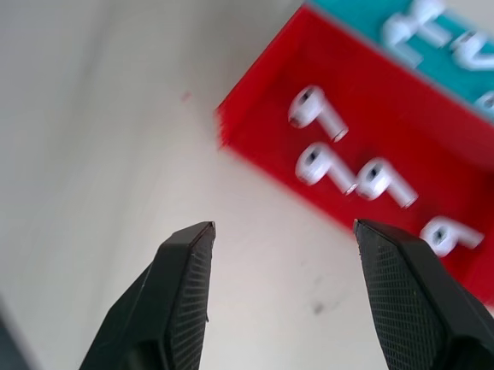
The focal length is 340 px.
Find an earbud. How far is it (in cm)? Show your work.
Pixel: (310, 106)
Edges: (296, 96), (339, 139)
Apparent size = √((339 − 296)² + (139 − 96)²) = 61 px
Actual size ≈ 3.2 cm
Distance from the camera = focal length × actual size / apparent size = 340 × 3.2 / 61 = 17.8 cm
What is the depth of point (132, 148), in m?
0.19
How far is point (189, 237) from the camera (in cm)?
8.4
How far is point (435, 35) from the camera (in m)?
0.20
